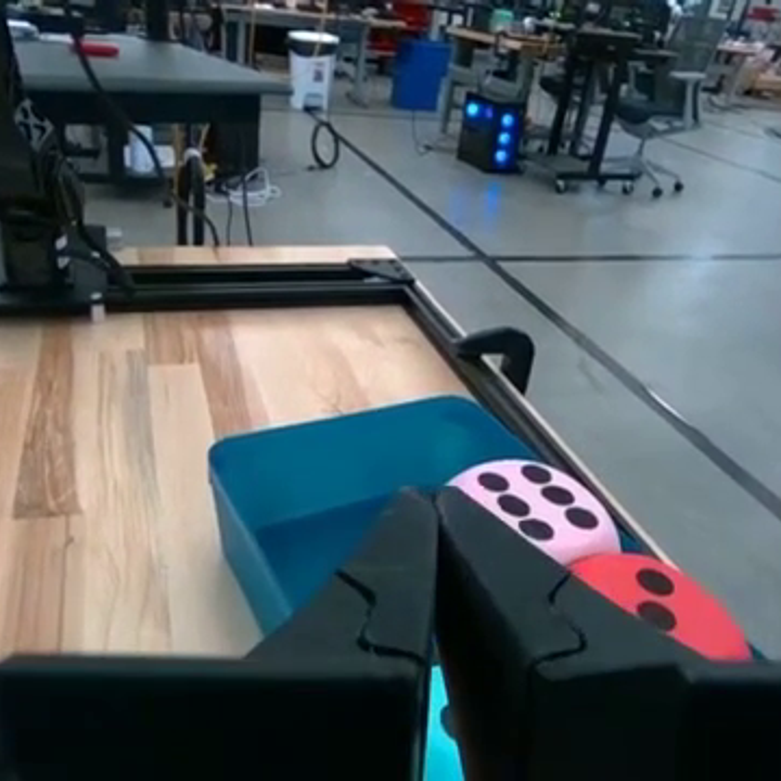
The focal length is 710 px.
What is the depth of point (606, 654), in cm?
5.8
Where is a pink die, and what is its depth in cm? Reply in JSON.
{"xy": [523, 491], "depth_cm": 36.9}
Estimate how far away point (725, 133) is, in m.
6.088
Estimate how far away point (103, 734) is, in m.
0.036
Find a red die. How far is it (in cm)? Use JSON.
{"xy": [638, 582], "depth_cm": 32.1}
